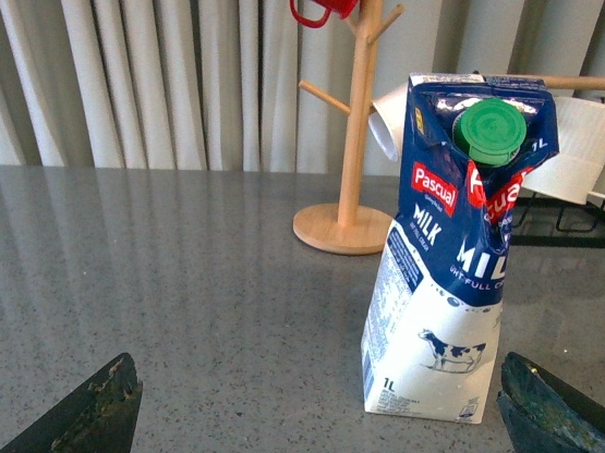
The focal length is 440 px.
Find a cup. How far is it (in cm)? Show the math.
Position in the image: (589, 124)
Edge pixels: (560, 198), (589, 101)
Size in pixels = √((589 - 560)² + (198 - 101)²) = 101 px
Physical size ≈ 9.6 cm
Depth = focal length · physical size / size in pixels = 440 · 9.6 / 101 = 41.8 cm
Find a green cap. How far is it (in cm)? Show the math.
Position in the image: (492, 127)
Edge pixels: (469, 156), (513, 106)
Size in pixels = √((513 - 469)² + (156 - 106)²) = 67 px
Physical size ≈ 3.1 cm
Depth = focal length · physical size / size in pixels = 440 · 3.1 / 67 = 20.4 cm
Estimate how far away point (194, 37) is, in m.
0.634
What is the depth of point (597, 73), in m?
0.632
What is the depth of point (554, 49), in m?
0.623
